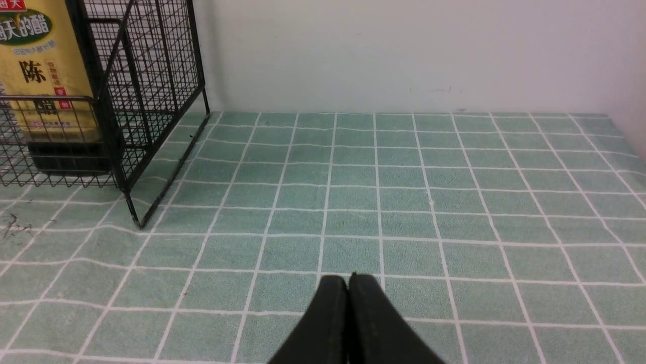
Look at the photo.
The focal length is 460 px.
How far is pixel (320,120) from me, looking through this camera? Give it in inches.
21.9 in
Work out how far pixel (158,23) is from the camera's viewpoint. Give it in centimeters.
45.7 cm
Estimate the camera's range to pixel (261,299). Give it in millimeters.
323 mm
